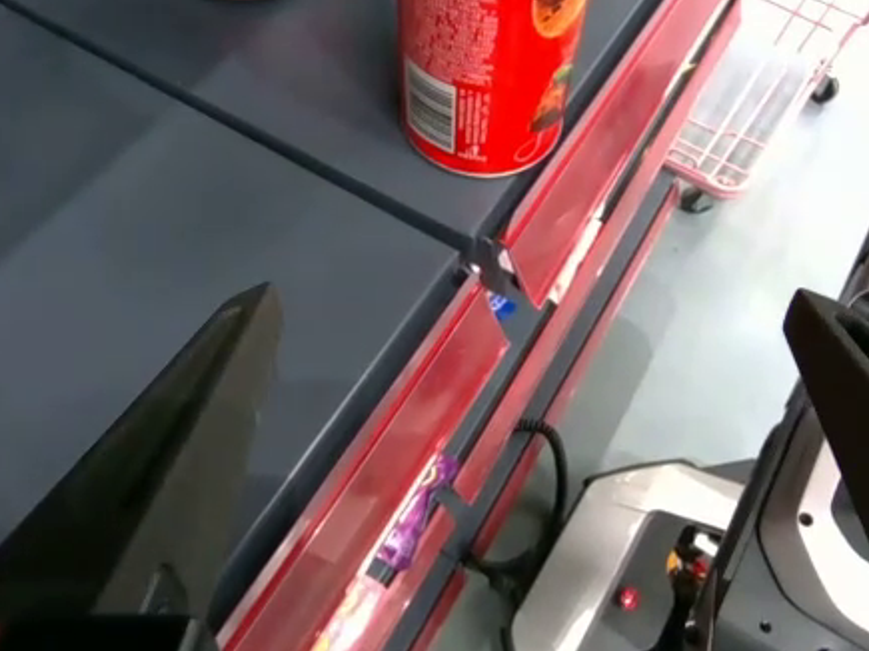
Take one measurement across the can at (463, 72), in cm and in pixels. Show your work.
Actual span ~ 6.1 cm
Opposite edges: (402, 72), (570, 72)
Span in pixels = 570 - 402 = 168 px
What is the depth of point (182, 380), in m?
0.097
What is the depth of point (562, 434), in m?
1.212
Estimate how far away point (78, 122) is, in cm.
26.4
